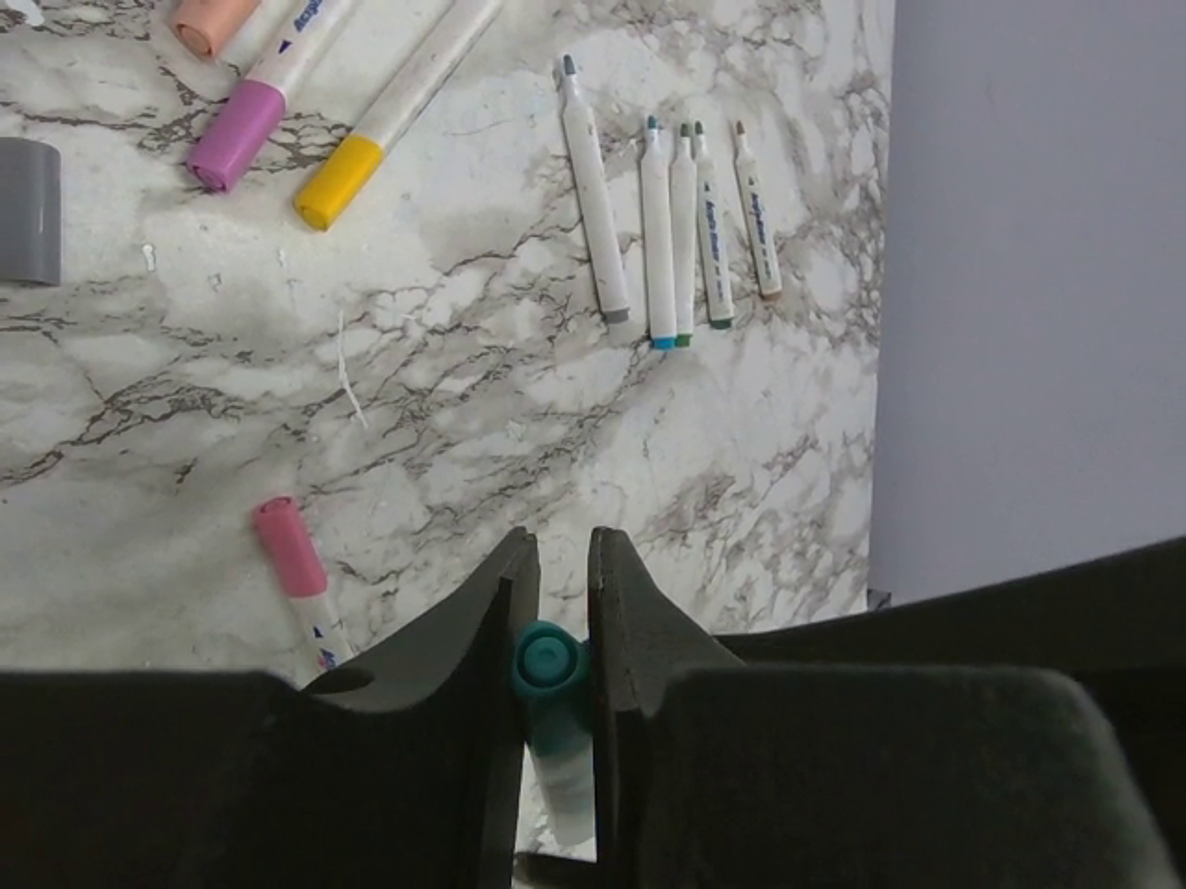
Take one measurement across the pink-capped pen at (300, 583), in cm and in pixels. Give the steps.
Real span ≈ 1.4 cm
Edge pixels: (282, 592), (325, 573)
Apparent span = √((325 − 282)² + (592 − 573)²) = 47 px
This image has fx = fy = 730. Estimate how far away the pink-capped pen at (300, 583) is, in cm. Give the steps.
Depth = focal length × real span / apparent span = 730 × 1.4 / 47 = 21.7 cm
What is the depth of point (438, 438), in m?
0.27
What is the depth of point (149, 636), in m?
0.20
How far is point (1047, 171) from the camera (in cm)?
60.5
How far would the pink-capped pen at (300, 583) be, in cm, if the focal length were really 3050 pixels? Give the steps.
Depth = focal length × real span / apparent span = 3050 × 1.4 / 47 = 90.9 cm
